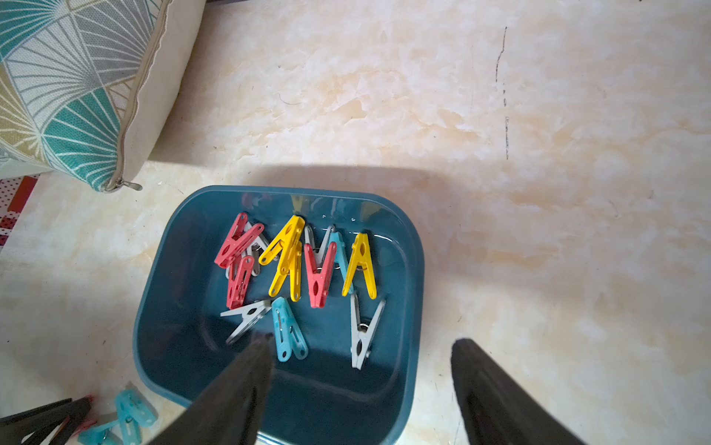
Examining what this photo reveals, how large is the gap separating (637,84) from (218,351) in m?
0.46

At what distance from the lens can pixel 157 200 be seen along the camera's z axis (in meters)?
0.35

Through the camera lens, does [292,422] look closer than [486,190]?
Yes

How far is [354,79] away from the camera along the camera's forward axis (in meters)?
0.31

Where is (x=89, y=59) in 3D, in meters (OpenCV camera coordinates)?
(-0.269, -0.150, 0.249)

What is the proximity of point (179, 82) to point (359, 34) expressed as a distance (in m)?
0.27

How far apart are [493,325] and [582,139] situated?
170mm

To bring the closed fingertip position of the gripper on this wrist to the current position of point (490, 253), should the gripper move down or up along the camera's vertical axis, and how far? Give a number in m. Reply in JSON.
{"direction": "up", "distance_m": 0.024}

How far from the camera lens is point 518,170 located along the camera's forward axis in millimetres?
226

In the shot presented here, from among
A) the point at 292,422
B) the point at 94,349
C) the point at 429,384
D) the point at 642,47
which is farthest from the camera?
the point at 94,349

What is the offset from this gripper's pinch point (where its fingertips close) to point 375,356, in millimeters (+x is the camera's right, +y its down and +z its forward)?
(16, 59, 120)

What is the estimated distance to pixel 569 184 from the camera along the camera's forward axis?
211mm

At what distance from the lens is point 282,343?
22.6 cm

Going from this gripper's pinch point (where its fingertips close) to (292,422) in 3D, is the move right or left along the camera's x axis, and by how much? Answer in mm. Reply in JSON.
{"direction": "left", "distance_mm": 46}

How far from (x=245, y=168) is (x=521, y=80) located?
0.32 metres

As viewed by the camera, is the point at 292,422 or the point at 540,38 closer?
the point at 292,422

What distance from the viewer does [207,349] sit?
255 millimetres

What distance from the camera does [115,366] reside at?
11.77 inches

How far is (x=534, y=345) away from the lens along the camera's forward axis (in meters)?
0.19

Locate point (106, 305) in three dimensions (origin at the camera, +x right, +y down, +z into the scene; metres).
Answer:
(-0.333, 0.106, 0.330)

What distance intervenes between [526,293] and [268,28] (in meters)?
0.47

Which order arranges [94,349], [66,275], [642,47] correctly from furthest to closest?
[66,275] → [94,349] → [642,47]

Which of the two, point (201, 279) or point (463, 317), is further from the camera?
point (201, 279)

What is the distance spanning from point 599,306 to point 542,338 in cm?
4.6

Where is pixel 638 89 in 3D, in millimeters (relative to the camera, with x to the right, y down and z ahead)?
(245, -106, 215)

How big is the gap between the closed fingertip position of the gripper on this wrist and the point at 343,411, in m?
0.14

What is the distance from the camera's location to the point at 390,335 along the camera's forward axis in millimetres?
216
